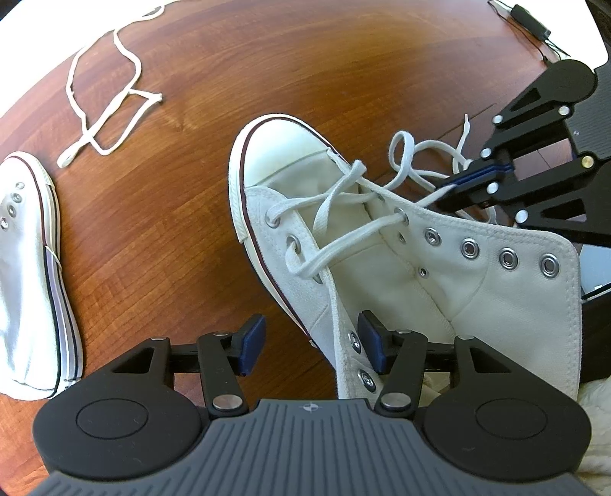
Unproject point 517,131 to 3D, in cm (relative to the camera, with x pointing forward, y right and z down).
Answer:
(12.9, 12.4, -7.2)

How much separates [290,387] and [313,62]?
314mm

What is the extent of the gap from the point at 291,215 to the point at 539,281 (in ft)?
0.399

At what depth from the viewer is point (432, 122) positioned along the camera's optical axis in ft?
0.868

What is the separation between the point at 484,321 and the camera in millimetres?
123

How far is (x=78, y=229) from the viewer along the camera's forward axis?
0.185 meters

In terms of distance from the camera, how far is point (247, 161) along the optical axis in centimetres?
17.4

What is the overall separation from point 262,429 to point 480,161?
7.15 inches

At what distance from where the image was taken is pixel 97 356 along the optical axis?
16.0 cm

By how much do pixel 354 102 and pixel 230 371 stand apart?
0.265m

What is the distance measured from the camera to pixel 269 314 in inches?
7.41

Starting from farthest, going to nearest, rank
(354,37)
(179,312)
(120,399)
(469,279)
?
(354,37) → (179,312) → (469,279) → (120,399)

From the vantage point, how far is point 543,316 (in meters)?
0.090

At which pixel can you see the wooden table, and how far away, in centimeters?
(343, 57), 27.9 centimeters

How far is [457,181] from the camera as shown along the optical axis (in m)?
0.165

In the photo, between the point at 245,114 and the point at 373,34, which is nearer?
the point at 245,114

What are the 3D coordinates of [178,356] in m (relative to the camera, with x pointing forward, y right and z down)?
(0.087, -0.047, 0.037)

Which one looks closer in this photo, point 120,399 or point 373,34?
point 120,399
